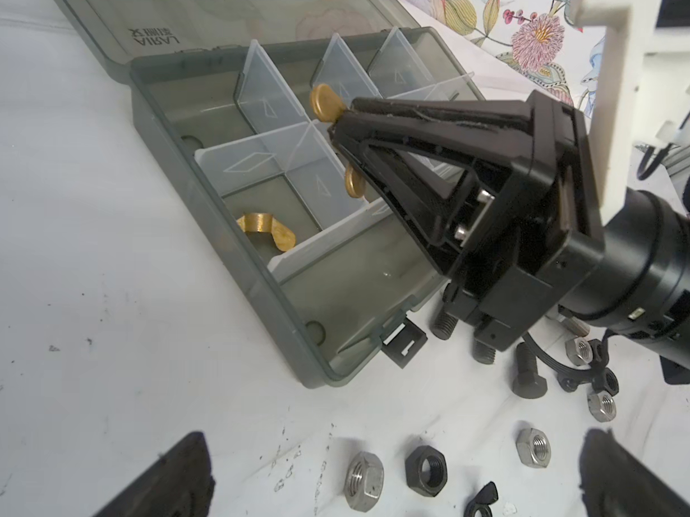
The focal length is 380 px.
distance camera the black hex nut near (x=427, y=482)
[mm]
241 mm.
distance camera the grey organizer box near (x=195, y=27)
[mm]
287 mm.
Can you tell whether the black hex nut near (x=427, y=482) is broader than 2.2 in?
No.
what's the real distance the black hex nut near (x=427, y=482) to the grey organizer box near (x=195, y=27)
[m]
0.345 m.
